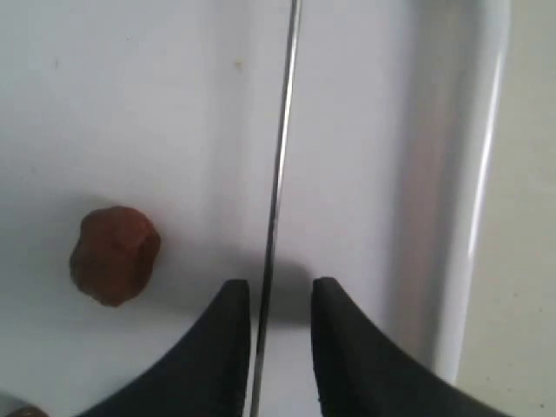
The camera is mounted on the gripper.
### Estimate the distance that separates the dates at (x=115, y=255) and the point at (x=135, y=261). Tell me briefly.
Roughly 0.2 in.

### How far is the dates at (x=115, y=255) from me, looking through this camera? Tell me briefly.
Roughly 4.5 in.

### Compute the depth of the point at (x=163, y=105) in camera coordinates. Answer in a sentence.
I'd estimate 4.7 in.

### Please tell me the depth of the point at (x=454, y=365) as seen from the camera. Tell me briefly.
Roughly 5.0 in.

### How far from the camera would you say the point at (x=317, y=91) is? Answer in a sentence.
It's 4.4 in away.

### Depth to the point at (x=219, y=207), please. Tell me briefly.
Estimated at 4.9 in.

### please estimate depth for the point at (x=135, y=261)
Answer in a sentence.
That's 4.6 in.

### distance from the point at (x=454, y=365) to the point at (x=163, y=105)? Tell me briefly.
~4.4 in

